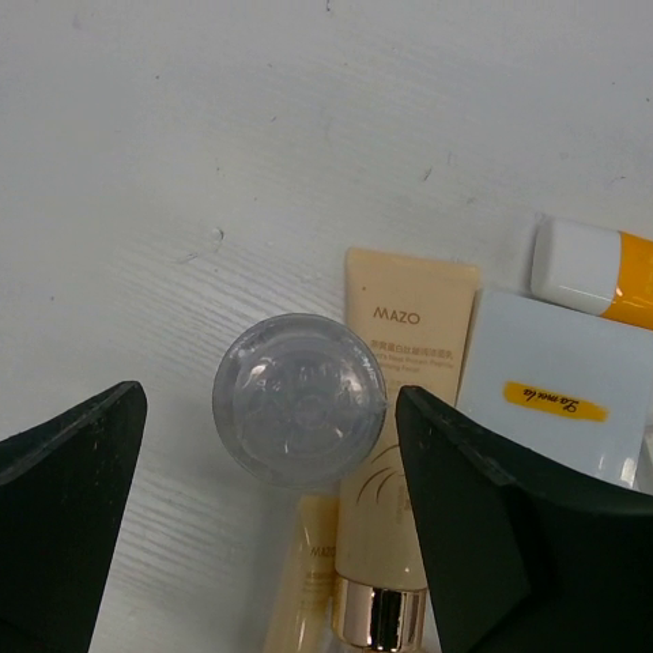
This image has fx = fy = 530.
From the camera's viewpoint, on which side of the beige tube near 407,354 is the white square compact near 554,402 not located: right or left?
left

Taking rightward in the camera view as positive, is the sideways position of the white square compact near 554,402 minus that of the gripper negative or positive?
positive

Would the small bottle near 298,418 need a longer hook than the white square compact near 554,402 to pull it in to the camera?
no

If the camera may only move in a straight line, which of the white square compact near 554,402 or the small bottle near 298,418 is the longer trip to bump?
the white square compact

